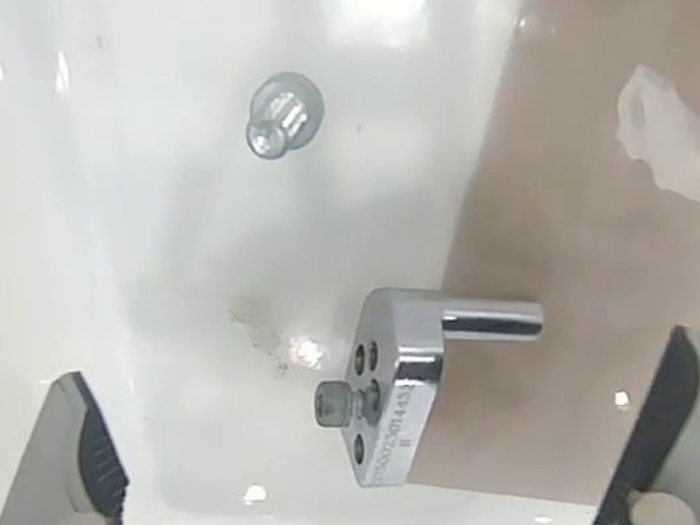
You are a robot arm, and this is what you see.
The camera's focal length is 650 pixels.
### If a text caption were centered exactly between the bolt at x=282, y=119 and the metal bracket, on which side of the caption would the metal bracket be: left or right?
right

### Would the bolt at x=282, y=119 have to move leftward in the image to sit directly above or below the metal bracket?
no

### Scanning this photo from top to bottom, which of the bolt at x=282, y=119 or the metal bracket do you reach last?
the metal bracket

